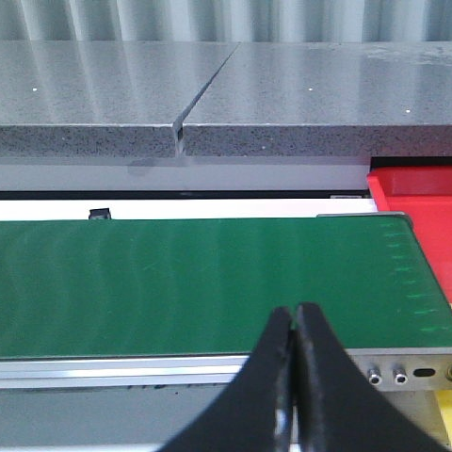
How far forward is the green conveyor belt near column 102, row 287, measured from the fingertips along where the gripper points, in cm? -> Only counting the approach direction, the green conveyor belt near column 102, row 287 is forward of the fingertip plane by 16.7cm.
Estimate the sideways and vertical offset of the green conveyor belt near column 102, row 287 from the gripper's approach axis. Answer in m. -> To line the gripper up with the green conveyor belt near column 102, row 287 in its own frame, it should move 0.127m to the left and 0.078m down.
